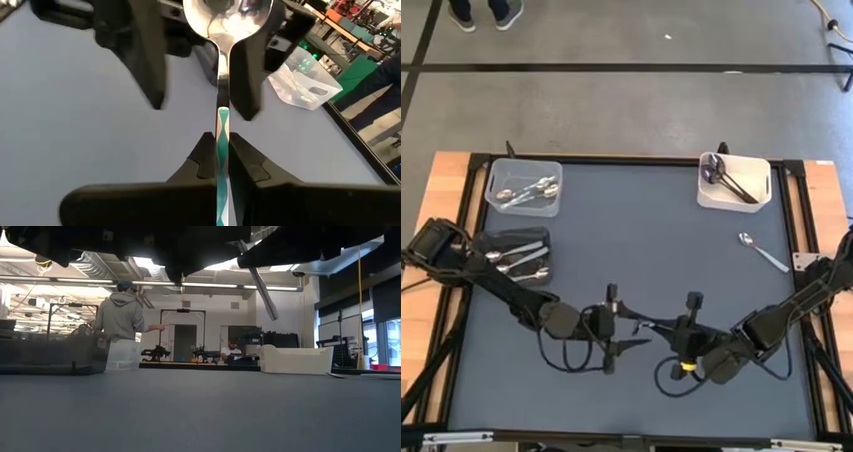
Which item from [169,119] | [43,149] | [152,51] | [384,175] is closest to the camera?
[152,51]

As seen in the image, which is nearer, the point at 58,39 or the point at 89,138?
the point at 89,138

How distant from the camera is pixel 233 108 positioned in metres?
0.398

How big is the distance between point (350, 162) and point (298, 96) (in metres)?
0.176

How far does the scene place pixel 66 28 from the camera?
36.4 centimetres

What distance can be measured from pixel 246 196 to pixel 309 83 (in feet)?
1.520

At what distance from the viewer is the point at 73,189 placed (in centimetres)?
19.5

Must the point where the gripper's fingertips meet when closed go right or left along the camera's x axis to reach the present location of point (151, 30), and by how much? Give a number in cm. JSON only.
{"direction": "left", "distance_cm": 3.4}

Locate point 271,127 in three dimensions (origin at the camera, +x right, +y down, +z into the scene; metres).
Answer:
(0.143, 0.027, 0.406)

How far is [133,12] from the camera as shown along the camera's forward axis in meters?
0.097

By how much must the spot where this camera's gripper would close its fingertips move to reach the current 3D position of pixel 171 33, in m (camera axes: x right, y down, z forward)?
(-0.030, -0.074, 0.031)

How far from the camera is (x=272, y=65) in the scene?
0.592ft

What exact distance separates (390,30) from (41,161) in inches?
155.56

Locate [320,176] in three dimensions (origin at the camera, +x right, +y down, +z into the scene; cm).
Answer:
(21.4, 11.2, 36.0)

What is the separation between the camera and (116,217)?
37 mm

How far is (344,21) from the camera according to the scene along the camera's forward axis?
9.859 ft

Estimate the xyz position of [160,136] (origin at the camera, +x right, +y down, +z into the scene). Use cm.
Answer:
(-5.3, 3.1, 28.1)

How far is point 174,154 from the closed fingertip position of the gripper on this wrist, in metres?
0.170

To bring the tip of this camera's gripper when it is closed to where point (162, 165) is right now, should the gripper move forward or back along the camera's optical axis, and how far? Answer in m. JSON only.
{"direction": "forward", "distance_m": 0.143}

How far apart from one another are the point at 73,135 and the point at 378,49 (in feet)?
12.199

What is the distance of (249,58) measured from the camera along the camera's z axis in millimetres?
117

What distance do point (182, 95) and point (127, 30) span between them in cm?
25.2

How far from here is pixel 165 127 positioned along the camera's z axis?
0.295 meters

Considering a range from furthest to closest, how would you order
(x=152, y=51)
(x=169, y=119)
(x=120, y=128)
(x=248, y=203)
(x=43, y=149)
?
(x=169, y=119), (x=120, y=128), (x=43, y=149), (x=152, y=51), (x=248, y=203)

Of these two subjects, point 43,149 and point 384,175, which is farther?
point 384,175

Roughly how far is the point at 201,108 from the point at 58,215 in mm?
242
